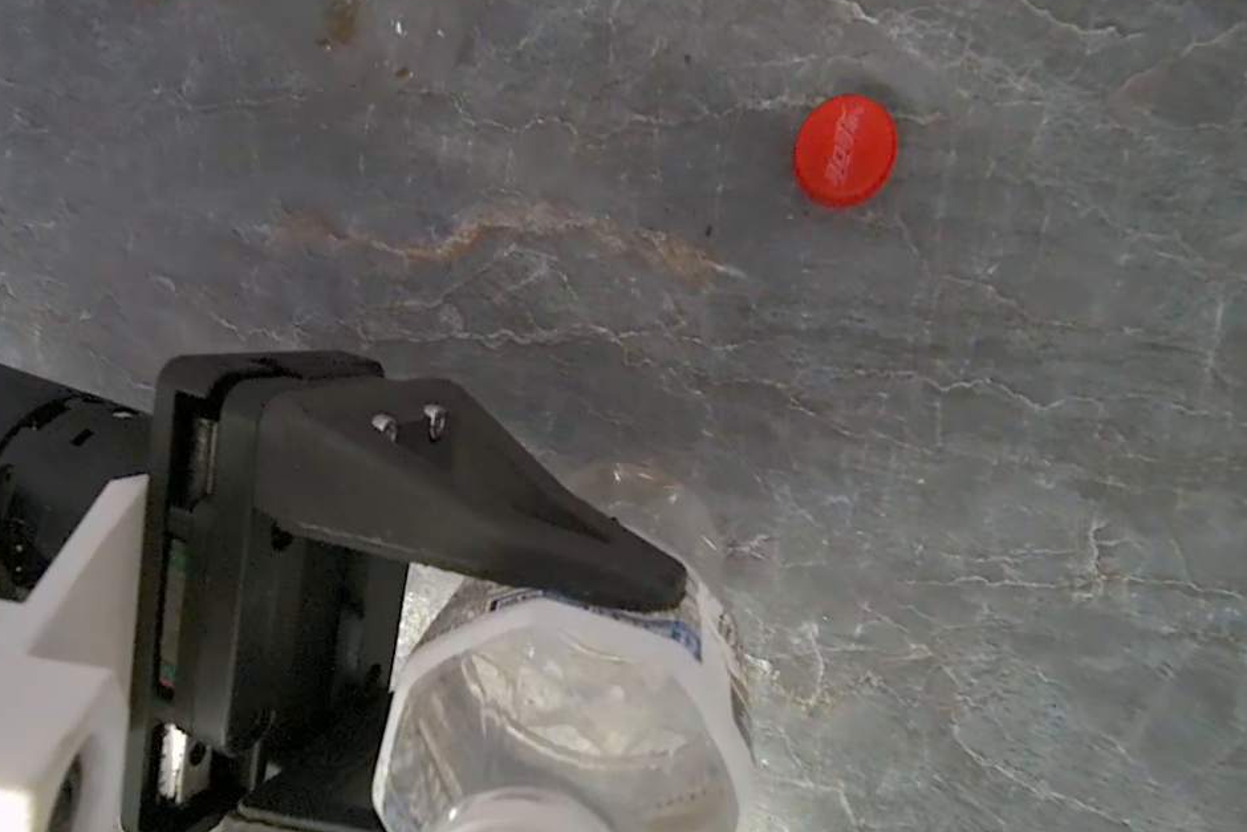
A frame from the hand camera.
Q: will need to grip the red cap, how wide is it
Use a full sentence.
A: To fit around the red cap, the fingers should spread 28 mm.
Q: Give me the range from the camera to the shorter bottle seen at <630, 755>. Use a full sentence.
A: The depth of the shorter bottle seen at <630, 755> is 142 mm.
